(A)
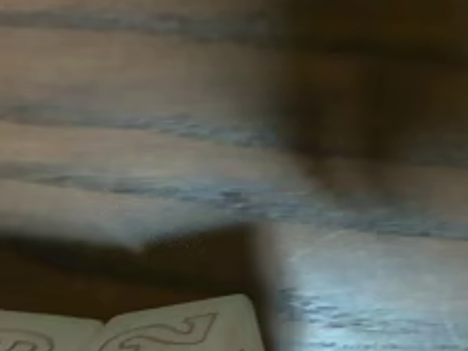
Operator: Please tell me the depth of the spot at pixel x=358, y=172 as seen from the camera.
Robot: About 125 mm
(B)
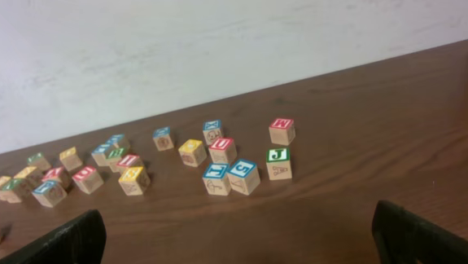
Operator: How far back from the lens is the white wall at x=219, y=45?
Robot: About 567 mm
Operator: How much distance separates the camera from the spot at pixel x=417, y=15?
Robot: About 562 mm
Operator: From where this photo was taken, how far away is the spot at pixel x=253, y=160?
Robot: About 401 mm
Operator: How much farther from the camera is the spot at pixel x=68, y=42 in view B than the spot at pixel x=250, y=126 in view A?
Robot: 418 mm
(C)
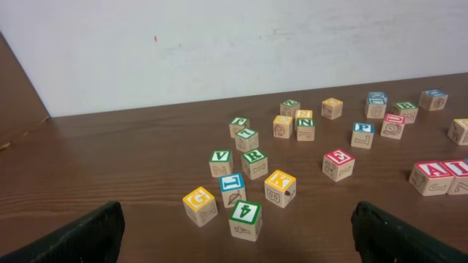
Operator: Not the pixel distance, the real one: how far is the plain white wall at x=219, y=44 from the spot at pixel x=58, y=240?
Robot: About 543 mm
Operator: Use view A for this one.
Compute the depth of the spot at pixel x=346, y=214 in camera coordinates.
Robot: About 127 mm
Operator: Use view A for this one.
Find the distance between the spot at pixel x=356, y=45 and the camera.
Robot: About 120 mm
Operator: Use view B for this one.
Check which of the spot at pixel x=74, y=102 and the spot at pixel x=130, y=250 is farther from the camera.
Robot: The spot at pixel x=74, y=102
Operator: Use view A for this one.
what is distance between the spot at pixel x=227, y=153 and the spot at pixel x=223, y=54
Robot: About 18 mm
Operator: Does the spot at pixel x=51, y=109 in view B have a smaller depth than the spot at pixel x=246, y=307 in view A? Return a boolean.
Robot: False
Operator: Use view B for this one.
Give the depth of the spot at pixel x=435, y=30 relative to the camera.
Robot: About 581 mm
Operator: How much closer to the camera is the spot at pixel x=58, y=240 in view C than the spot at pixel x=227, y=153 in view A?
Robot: 65 mm
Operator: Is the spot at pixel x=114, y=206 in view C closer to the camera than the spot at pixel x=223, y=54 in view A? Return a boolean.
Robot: True
